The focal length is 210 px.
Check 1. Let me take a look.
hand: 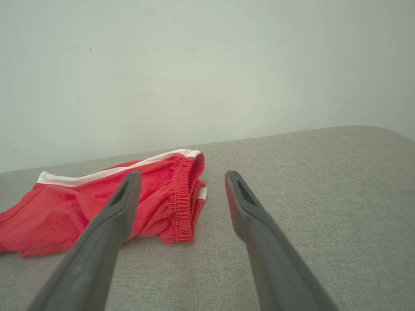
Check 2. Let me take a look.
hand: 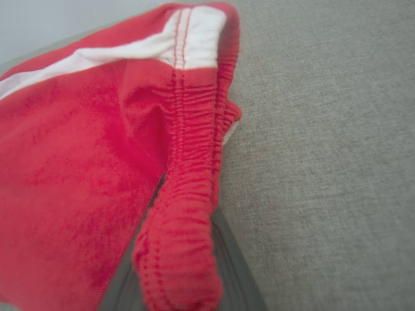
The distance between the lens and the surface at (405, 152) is 0.091m.
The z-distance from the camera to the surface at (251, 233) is 0.083m.
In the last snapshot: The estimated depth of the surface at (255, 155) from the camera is 0.100m.
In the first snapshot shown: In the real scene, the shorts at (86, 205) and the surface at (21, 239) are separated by 0.083m, point to point.
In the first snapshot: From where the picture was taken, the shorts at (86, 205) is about 0.226m away.
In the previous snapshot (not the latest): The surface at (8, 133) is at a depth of 0.615m.
